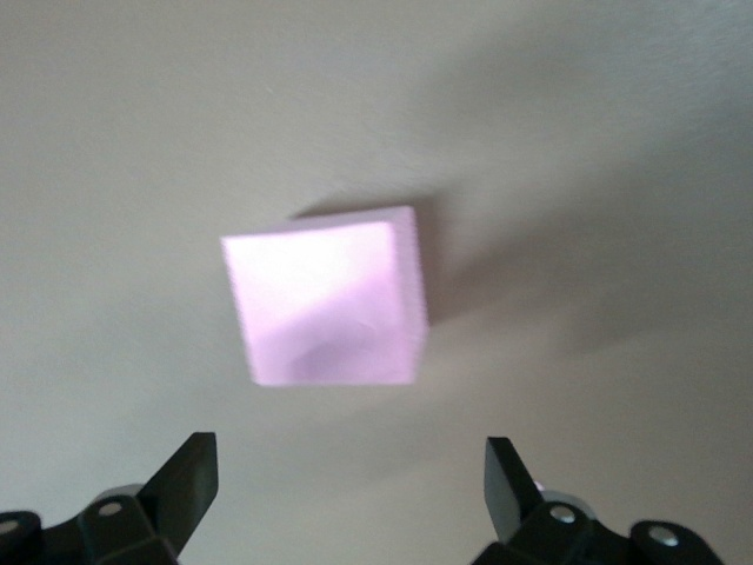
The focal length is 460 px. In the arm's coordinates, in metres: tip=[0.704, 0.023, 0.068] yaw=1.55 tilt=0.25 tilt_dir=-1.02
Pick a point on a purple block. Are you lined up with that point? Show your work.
Purple block: at (327, 288)
Spot straight below the gripper: (388, 380)
Gap right in the picture ~ -0.009 m
Gap up in the picture ~ 0.062 m
Picture right, in the arm's axes = (cos(yaw), sin(yaw)) = (cos(1.55), sin(1.55)) = (0.021, 1.000)
Picture up, in the arm's axes = (-sin(yaw), cos(yaw)) = (-1.000, 0.021)
Move = gap right * picture right + gap up * picture up = -0.009 * (0.021, 1.000) + 0.062 * (-1.000, 0.021) = (-0.062, -0.008) m
Target = tip + move = (0.704, 0.023) + (-0.062, -0.008) = (0.642, 0.015) m
Distance to move = sqrt((-0.062)**2 + (-0.008)**2) = 0.063 m
Lined up (within 0.02 m)? 0.063 >= 0.02, so no
